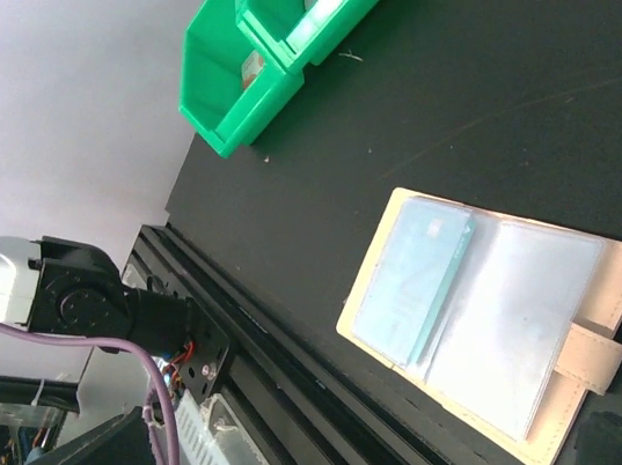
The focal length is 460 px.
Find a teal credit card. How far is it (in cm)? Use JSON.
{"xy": [423, 251], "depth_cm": 26.4}
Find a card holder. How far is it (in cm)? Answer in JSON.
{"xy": [591, 358], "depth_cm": 18.0}
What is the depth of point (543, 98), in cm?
24.3
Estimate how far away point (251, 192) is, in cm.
46.7
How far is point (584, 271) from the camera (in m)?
0.192
